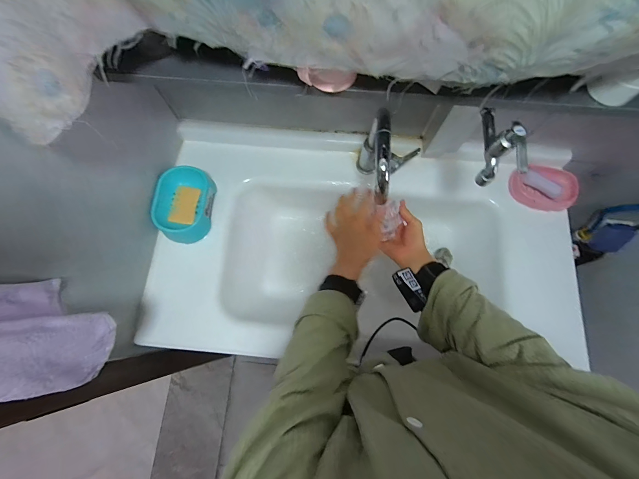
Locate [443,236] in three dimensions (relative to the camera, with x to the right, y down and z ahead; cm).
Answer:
(31.8, -0.9, 77.0)

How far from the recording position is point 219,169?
0.710 meters

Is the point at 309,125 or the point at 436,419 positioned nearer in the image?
the point at 436,419

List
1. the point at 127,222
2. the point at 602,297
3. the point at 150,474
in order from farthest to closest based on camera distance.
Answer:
the point at 150,474, the point at 602,297, the point at 127,222

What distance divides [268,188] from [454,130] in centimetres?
43.6

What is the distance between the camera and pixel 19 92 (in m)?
0.295

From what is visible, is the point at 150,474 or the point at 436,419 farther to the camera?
the point at 150,474

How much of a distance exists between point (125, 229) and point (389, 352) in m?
0.536

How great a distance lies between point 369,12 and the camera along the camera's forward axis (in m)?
0.287

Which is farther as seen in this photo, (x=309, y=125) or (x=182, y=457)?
(x=182, y=457)

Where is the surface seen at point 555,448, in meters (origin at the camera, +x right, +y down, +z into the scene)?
(0.185, 0.164, 0.236)

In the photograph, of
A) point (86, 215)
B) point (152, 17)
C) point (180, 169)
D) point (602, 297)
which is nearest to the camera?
point (152, 17)

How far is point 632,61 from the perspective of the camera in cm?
32.9

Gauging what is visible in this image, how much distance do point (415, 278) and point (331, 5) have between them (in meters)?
0.386

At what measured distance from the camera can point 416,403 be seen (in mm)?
325

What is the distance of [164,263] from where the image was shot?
0.671 m

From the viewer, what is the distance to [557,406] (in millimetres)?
292

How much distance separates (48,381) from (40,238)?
0.603ft

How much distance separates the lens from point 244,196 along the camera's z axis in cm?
71.1

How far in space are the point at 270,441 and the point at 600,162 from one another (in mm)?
1235

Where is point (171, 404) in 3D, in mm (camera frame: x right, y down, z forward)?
(-631, 702, 1290)

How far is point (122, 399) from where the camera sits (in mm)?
1298

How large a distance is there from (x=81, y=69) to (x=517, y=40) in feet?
1.514
